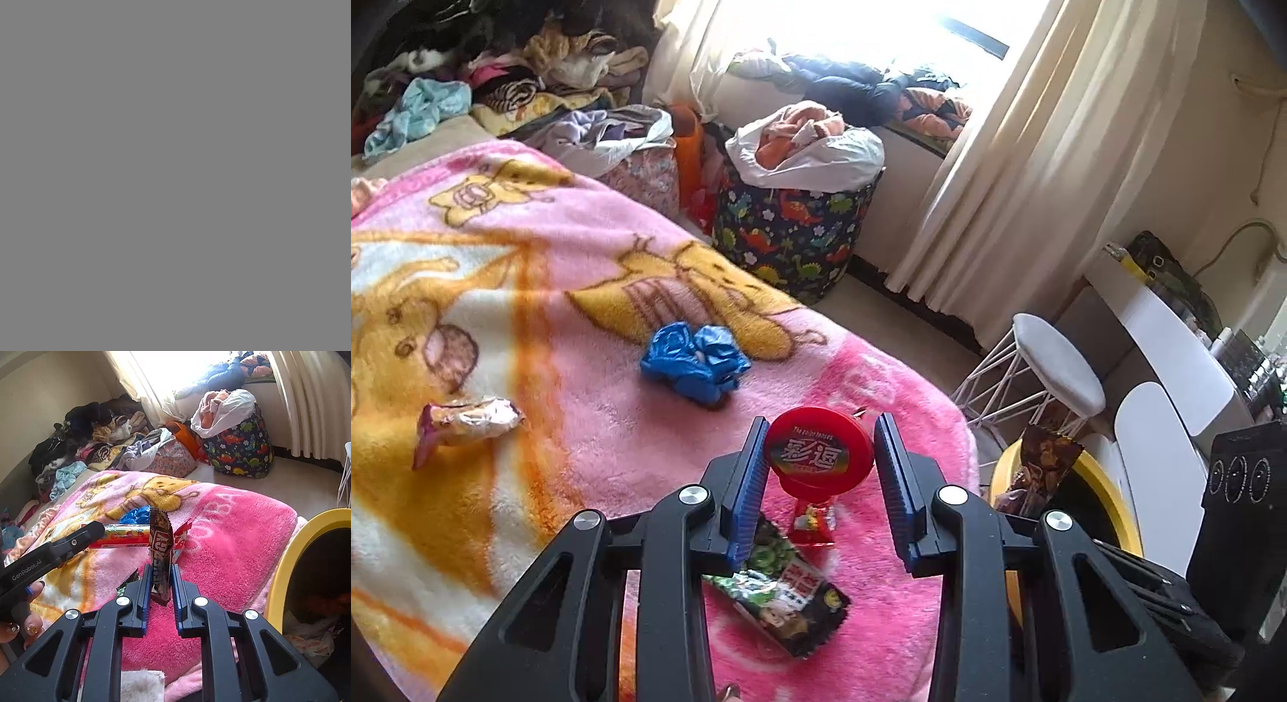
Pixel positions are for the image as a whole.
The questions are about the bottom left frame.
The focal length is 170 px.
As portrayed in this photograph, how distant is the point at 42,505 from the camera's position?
1.226 m

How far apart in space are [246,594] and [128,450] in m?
1.452

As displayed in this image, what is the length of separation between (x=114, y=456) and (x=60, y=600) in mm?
1543

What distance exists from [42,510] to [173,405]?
162.9 centimetres

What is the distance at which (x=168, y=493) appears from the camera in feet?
1.170

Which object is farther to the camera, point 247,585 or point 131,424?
point 131,424

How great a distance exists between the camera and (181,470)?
1.398 metres

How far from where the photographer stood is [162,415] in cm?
141.0

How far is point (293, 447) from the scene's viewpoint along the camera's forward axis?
841 mm

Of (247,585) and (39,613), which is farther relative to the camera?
(39,613)

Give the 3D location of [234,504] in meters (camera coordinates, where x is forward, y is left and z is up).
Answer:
(0.271, -0.102, 0.038)

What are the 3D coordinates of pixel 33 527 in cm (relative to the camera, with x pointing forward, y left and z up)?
(60.9, 70.9, -0.3)

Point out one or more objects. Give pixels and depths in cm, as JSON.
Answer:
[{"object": "dark brown glossy snack-bar wrapper", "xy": [161, 551], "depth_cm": 10.8}]

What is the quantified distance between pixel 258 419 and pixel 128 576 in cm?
113.4

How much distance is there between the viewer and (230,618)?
0.074 m

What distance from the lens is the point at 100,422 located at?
4.166 feet

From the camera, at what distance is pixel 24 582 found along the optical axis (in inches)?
2.80

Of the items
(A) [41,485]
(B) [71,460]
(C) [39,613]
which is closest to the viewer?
(C) [39,613]
